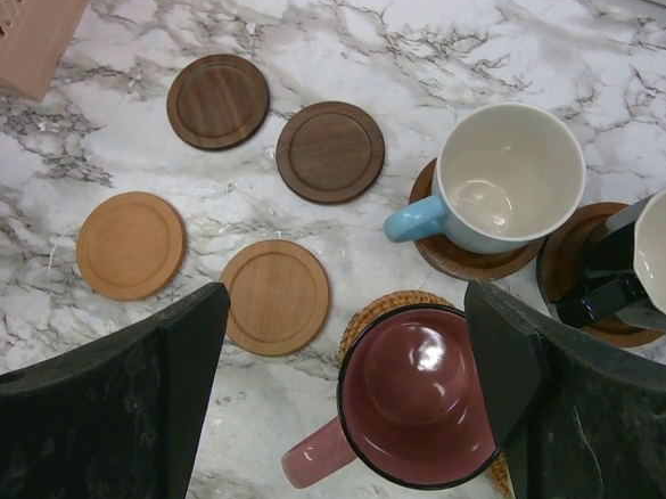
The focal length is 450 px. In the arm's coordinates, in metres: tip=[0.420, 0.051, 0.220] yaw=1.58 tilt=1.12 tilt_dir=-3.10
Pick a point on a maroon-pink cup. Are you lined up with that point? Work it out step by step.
Maroon-pink cup: pixel (413, 419)
Going straight down, the gripper lands at: (367, 320)
Error right in the image ≈ 0.033 m
Error up in the image ≈ -0.070 m
Image right, in the arm's axes = (cos(yaw), sin(yaw)) = (cos(1.58), sin(1.58)) = (-0.009, 1.000)
Image up, in the arm's axes = (-sin(yaw), cos(yaw)) = (-1.000, -0.009)
Move = error right × image right + error up × image up = 0.033 × (-0.009, 1.000) + (-0.070) × (-1.000, -0.009) = (0.070, 0.034) m
New position = tip + move = (0.420, 0.051) + (0.070, 0.034) = (0.490, 0.085) m
Length of the move = √(0.070² + 0.034²) = 0.078 m
Lined up (within 0.02 m)? 0.078 ≥ 0.02, so no
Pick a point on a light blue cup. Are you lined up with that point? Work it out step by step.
Light blue cup: pixel (509, 166)
Going straight down, the gripper lands at: (367, 320)
Error right in the image ≈ 0.102 m
Error up in the image ≈ 0.102 m
Image right, in the arm's axes = (cos(yaw), sin(yaw)) = (cos(1.58), sin(1.58)) = (-0.009, 1.000)
Image up, in the arm's axes = (-sin(yaw), cos(yaw)) = (-1.000, -0.009)
Move = error right × image right + error up × image up = 0.102 × (-0.009, 1.000) + 0.102 × (-1.000, -0.009) = (-0.103, 0.101) m
New position = tip + move = (0.420, 0.051) + (-0.103, 0.101) = (0.317, 0.152) m
Length of the move = √((-0.103)² + 0.101²) = 0.144 m
Lined up (within 0.02 m)? 0.144 ≥ 0.02, so no
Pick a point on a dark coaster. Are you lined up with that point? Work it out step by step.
Dark coaster: pixel (330, 152)
Going straight down, the gripper lands at: (367, 320)
Error right in the image ≈ -0.029 m
Error up in the image ≈ 0.136 m
Image right, in the arm's axes = (cos(yaw), sin(yaw)) = (cos(1.58), sin(1.58)) = (-0.009, 1.000)
Image up, in the arm's axes = (-sin(yaw), cos(yaw)) = (-1.000, -0.009)
Move = error right × image right + error up × image up = -0.029 × (-0.009, 1.000) + 0.136 × (-1.000, -0.009) = (-0.136, -0.030) m
New position = tip + move = (0.420, 0.051) + (-0.136, -0.030) = (0.284, 0.021) m
Length of the move = √((-0.136)² + (-0.030)²) = 0.139 m
Lined up (within 0.02 m)? 0.139 ≥ 0.02, so no
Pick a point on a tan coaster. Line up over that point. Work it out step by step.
Tan coaster: pixel (132, 240)
Going straight down, the gripper lands at: (367, 320)
Error right in the image ≈ -0.190 m
Error up in the image ≈ 0.065 m
Image right, in the arm's axes = (cos(yaw), sin(yaw)) = (cos(1.58), sin(1.58)) = (-0.009, 1.000)
Image up, in the arm's axes = (-sin(yaw), cos(yaw)) = (-1.000, -0.009)
Move = error right × image right + error up × image up = -0.190 × (-0.009, 1.000) + 0.065 × (-1.000, -0.009) = (-0.063, -0.191) m
New position = tip + move = (0.420, 0.051) + (-0.063, -0.191) = (0.357, -0.140) m
Length of the move = √((-0.063)² + (-0.191)²) = 0.201 m
Lined up already (within 0.02 m)? 0.201 ≥ 0.02, so no
